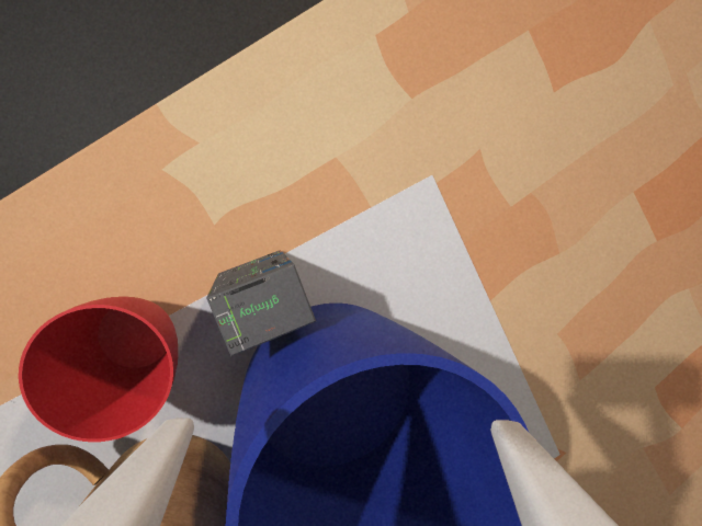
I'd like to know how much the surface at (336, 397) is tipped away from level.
0°

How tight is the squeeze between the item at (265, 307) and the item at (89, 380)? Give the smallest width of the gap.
2.5 cm

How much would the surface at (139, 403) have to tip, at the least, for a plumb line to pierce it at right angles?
84°

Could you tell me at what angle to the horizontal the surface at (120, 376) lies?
77°

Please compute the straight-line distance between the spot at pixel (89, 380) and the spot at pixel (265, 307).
11.9 cm

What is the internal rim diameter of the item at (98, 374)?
6.0 cm

